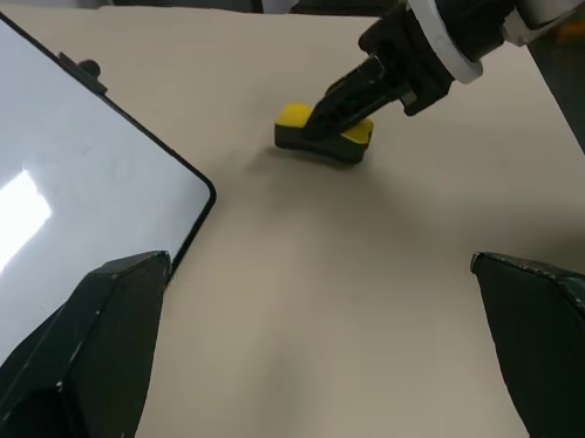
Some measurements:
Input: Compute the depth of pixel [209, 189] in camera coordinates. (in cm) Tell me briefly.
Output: Depth: 30.7 centimeters.
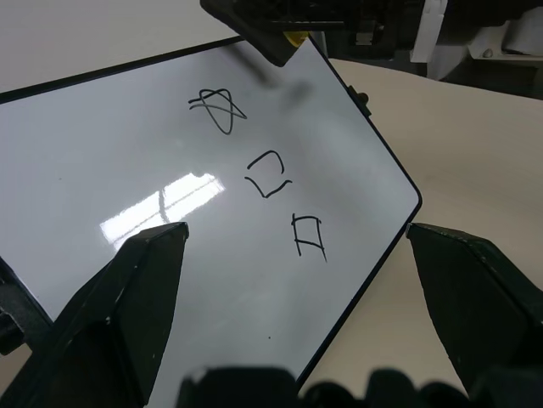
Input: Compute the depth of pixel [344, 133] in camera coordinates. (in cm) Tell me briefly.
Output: Depth: 28.7 centimeters.
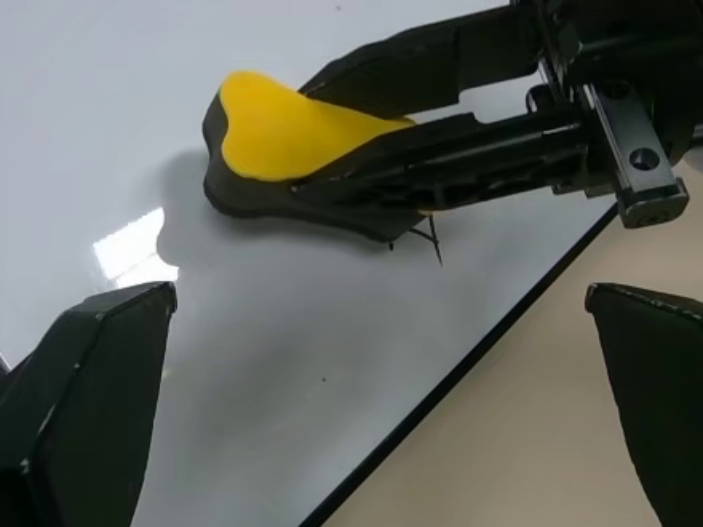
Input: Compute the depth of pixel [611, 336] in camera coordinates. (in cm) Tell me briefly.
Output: Depth: 10.3 centimeters.
